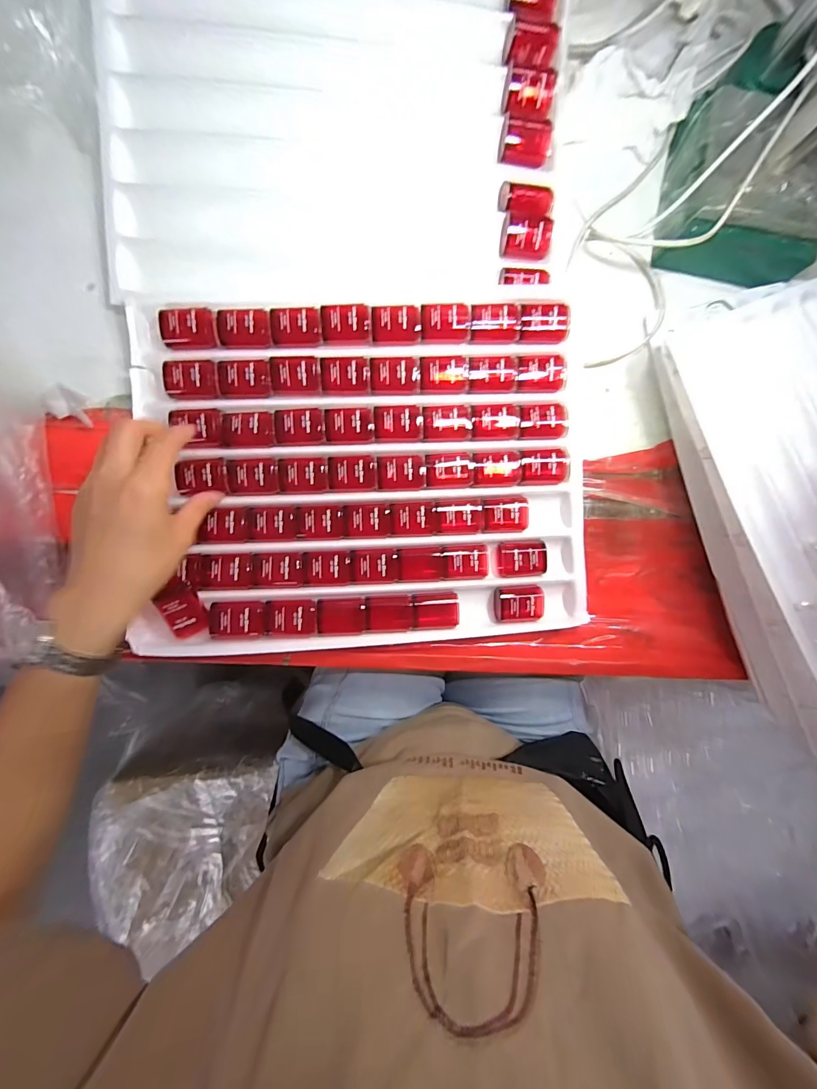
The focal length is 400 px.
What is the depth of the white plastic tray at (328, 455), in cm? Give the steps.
Endpoints: (133, 410), (568, 410)
Real size ≈ 38.0 cm
Apparent size = 568 - 133 = 435 px
Depth = focal length * real size / apparent size = 400 * 38.0 / 435 = 34.9 cm
